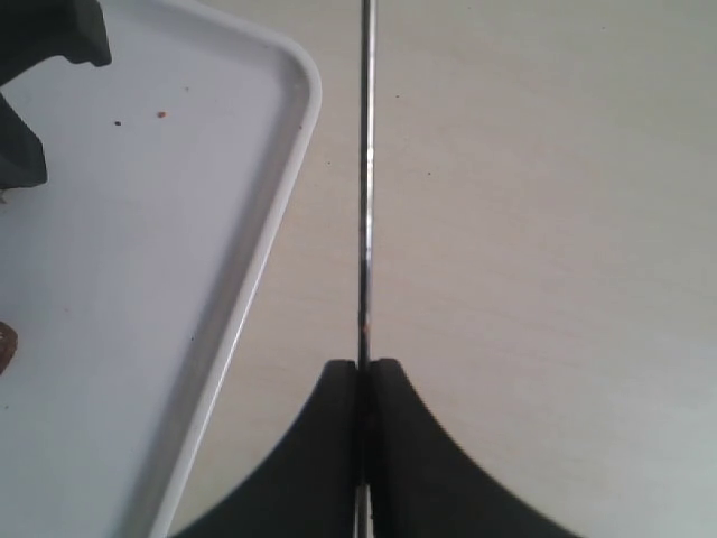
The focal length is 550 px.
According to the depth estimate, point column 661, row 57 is 12.3 in from the camera.
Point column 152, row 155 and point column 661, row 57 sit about 10.9 in from each other.
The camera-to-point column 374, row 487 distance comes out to 3.9 in.
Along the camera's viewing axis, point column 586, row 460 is 10.2 in out.
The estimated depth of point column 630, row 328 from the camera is 10.8 in.
